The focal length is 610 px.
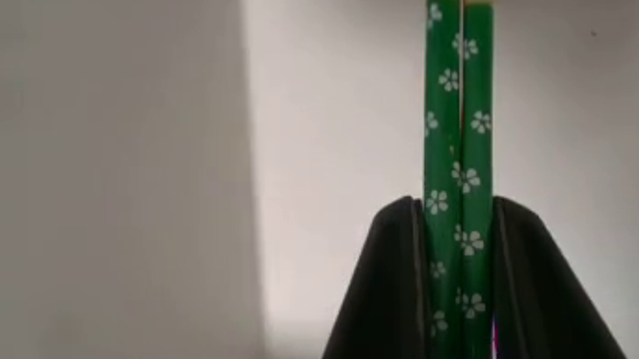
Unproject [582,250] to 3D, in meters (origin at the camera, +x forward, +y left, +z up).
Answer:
(0.194, -0.089, -0.024)

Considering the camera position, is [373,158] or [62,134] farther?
[373,158]

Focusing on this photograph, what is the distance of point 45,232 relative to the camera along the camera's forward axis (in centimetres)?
15.4

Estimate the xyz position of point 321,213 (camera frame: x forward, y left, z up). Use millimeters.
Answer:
(227, -2, -13)

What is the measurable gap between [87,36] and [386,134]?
0.095m

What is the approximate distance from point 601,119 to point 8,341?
0.568ft

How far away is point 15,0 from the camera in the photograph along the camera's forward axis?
0.143m

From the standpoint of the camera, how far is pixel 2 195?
0.144 m

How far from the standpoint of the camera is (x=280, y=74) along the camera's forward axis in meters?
0.218

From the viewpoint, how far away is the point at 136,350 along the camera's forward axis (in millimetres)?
182

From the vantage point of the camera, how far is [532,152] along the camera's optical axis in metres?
0.194

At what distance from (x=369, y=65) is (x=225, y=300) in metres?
0.096

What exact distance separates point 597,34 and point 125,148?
14.2cm

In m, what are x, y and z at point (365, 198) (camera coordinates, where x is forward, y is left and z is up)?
(0.220, -0.017, -0.007)

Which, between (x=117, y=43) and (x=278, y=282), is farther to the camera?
(x=278, y=282)

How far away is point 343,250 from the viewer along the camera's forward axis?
8.98 inches

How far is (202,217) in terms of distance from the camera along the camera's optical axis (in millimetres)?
205

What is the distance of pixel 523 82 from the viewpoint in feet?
0.623

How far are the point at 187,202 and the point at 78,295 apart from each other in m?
0.046
